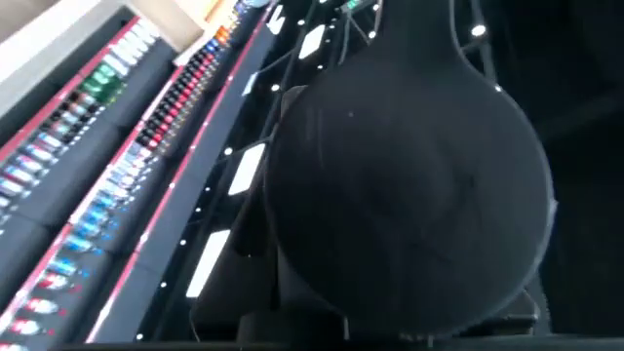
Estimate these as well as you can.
Q: In this picture, how far from the camera is the spot at x=178, y=30? Write numbers in words.
A: Eighty-six centimetres.
Q: How far is the spot at x=187, y=39 from me, looking through this camera? Write numbers in words.
A: Eighty-six centimetres.
Q: Measure the straight-line distance from the spot at x=187, y=39 to the spot at x=178, y=30. Write numbers in words.
A: Three centimetres.
